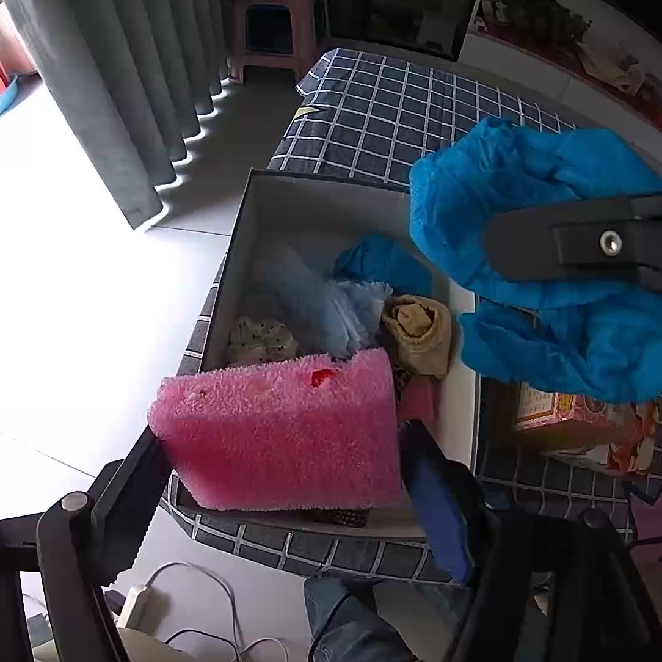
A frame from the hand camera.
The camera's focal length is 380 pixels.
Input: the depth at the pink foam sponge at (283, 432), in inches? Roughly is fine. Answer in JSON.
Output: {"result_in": 4}
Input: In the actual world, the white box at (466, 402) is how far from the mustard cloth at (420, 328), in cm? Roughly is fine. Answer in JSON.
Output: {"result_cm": 7}
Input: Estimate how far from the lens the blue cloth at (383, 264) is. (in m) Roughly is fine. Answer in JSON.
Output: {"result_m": 0.32}
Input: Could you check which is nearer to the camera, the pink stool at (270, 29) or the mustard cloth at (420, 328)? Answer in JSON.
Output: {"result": "mustard cloth"}
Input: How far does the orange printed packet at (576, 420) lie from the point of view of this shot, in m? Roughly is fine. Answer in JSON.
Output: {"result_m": 0.19}
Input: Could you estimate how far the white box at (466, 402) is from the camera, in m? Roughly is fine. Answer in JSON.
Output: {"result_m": 0.26}
